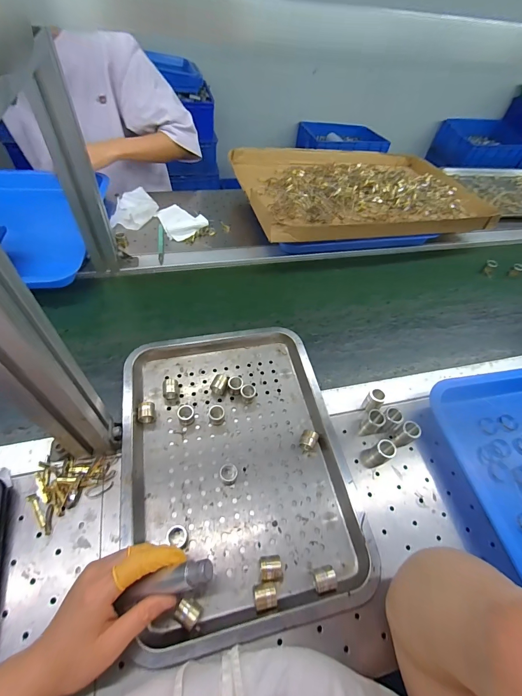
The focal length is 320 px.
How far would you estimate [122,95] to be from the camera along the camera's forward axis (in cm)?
67.8

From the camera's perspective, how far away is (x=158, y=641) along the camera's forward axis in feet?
0.937

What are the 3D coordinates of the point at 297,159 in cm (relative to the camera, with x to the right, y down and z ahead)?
(9.0, -46.2, 78.0)

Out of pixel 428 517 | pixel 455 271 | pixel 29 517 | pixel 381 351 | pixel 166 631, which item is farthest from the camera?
pixel 455 271

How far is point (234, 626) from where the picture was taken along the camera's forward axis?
0.292 metres

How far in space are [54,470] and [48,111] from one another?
1.381ft

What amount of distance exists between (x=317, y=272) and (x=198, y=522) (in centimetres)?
47.4

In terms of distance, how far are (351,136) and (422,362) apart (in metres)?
1.884

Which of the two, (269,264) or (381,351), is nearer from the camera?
(381,351)

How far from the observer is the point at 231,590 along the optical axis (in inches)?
12.37

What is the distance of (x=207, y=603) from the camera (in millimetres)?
307

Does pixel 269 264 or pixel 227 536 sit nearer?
pixel 227 536

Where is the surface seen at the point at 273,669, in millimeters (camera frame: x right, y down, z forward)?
(10, 241, 238)

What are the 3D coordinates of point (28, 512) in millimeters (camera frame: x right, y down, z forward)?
(-244, 173, 334)

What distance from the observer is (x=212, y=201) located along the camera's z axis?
0.749 meters

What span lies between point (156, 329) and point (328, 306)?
29.8cm

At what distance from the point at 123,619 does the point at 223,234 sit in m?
0.614

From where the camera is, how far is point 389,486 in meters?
0.387

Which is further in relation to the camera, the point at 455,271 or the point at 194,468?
the point at 455,271

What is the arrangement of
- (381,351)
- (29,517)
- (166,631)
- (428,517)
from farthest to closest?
(381,351) → (428,517) → (29,517) → (166,631)

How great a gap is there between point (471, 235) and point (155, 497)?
845 mm

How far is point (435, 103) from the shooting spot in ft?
6.170

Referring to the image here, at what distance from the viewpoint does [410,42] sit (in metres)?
1.644
